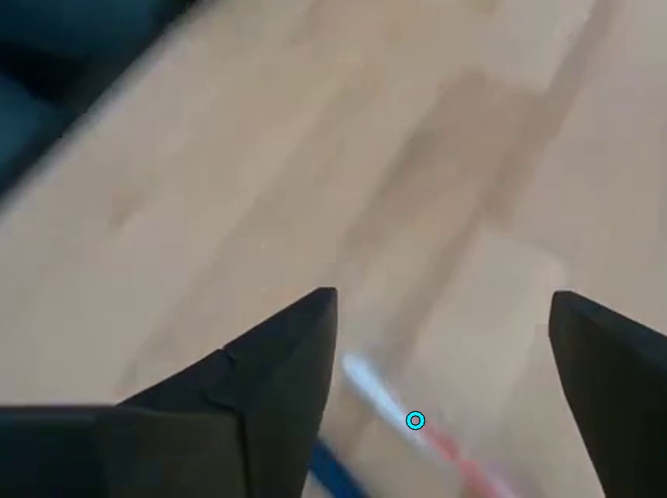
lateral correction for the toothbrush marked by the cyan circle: left by 0.7 cm
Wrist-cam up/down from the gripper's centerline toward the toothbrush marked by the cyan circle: down
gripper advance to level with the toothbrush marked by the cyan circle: 5.5 cm
